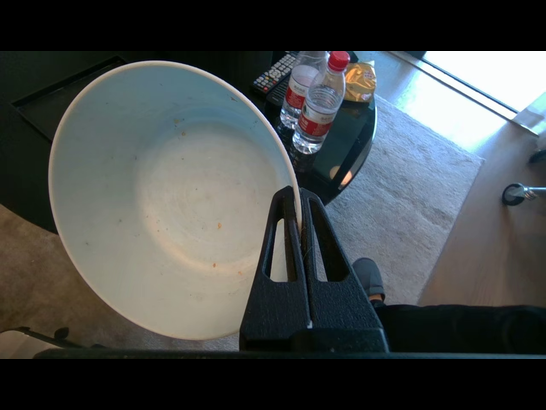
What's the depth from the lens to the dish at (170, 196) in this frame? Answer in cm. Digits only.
17.0
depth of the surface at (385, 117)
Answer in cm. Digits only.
136.1
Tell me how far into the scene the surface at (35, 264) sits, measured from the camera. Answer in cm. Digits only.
81.3
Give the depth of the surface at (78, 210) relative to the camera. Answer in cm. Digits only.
13.8
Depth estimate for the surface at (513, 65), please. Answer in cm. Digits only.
147.8
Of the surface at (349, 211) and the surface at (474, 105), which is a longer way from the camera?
surface at (474, 105)
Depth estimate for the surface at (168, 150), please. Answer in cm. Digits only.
16.2
